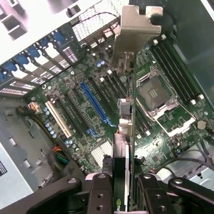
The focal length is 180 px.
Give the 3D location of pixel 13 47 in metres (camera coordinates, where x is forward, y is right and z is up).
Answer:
(0.226, -0.119, 0.076)

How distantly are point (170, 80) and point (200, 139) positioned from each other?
14.6 centimetres

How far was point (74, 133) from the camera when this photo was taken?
0.374 m

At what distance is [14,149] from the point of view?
0.251m

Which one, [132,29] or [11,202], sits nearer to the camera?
[132,29]

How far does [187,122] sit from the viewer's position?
32.5cm

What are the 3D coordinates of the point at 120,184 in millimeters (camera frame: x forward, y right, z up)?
(120, 9, -53)

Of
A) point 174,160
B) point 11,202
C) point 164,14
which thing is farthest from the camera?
point 174,160

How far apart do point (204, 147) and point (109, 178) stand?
35.7 centimetres

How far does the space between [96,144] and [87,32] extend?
0.222 meters

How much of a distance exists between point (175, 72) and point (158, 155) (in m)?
0.183

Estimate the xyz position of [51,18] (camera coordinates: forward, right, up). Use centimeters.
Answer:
(22.6, -7.1, 11.2)

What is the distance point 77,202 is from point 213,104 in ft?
1.187

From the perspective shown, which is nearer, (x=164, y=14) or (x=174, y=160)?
(x=164, y=14)

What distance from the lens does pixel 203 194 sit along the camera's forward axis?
0.279ft

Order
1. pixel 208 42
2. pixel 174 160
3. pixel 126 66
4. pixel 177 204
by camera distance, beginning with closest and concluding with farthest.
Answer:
pixel 177 204
pixel 126 66
pixel 208 42
pixel 174 160

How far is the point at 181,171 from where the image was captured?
1.264 ft

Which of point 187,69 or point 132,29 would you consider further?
point 187,69

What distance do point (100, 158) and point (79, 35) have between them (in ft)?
0.802

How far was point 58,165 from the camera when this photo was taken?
308 millimetres

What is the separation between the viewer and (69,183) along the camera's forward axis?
0.316 ft

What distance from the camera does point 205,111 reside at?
371 millimetres

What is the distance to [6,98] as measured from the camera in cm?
31.2
